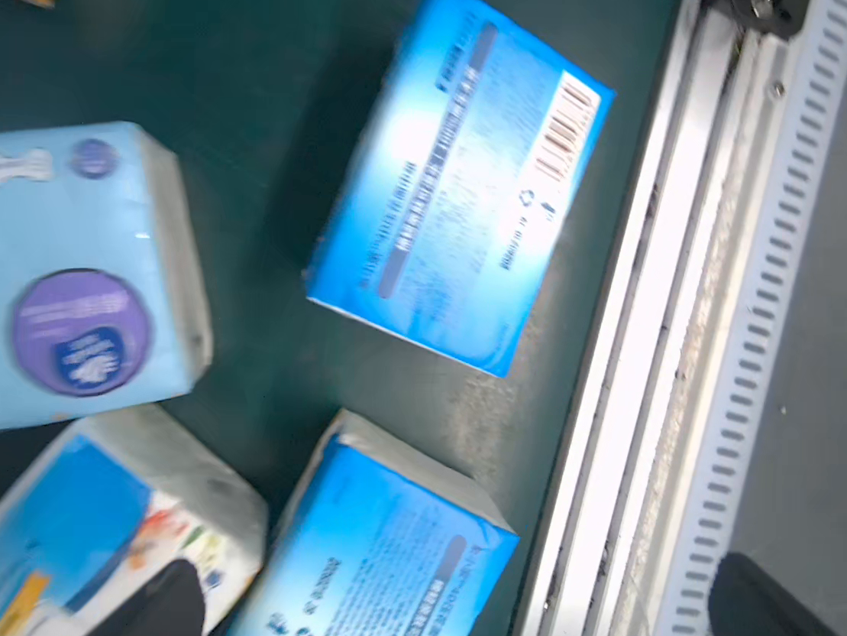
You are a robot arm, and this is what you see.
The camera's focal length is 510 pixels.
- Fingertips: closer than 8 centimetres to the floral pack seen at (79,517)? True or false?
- False
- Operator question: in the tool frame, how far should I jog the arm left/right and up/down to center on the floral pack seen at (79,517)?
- 13.4 centimetres to the left and 6.9 centimetres down
